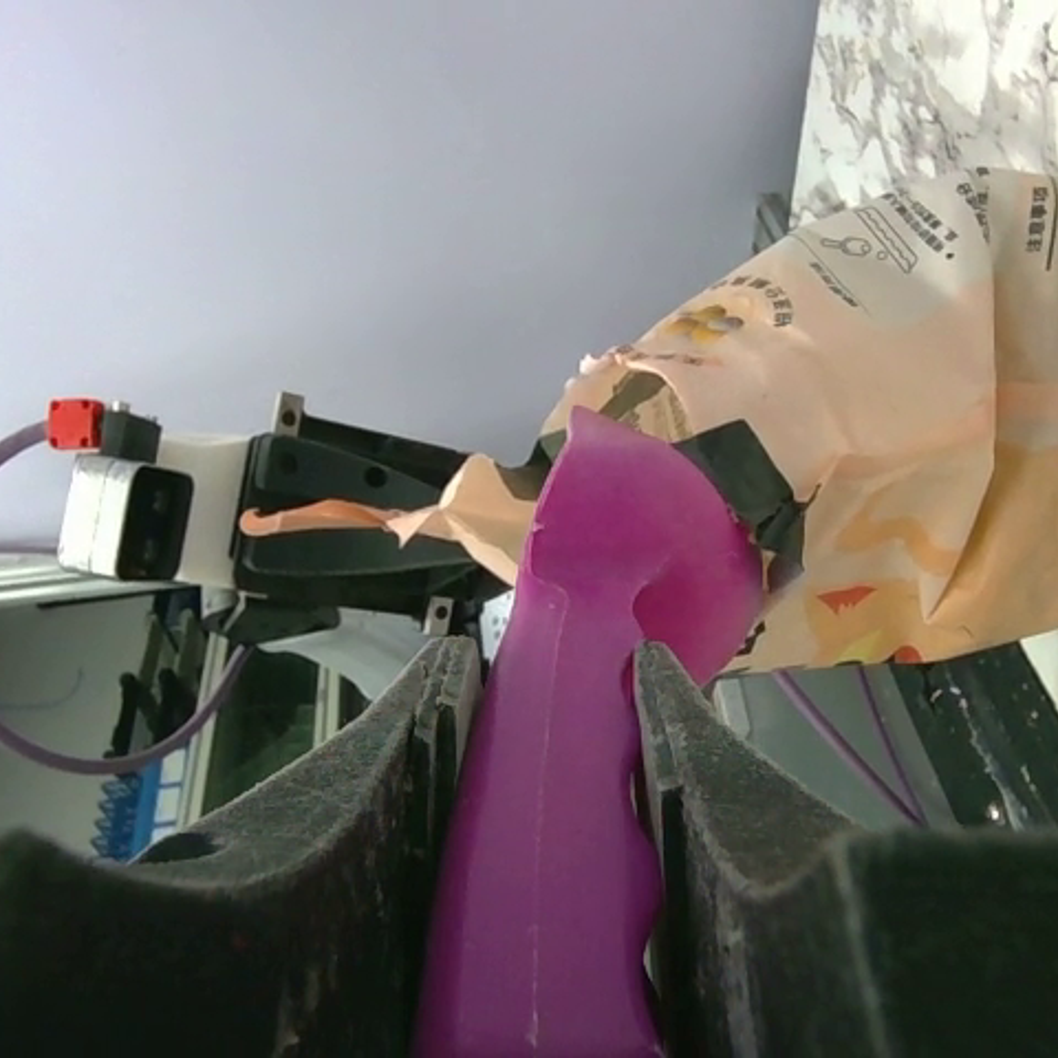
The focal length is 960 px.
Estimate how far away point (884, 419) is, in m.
0.227
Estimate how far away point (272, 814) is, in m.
0.079
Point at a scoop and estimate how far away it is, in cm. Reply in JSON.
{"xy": [642, 563], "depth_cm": 17.5}
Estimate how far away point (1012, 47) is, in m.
0.380
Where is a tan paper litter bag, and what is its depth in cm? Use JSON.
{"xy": [1050, 417], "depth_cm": 25.2}
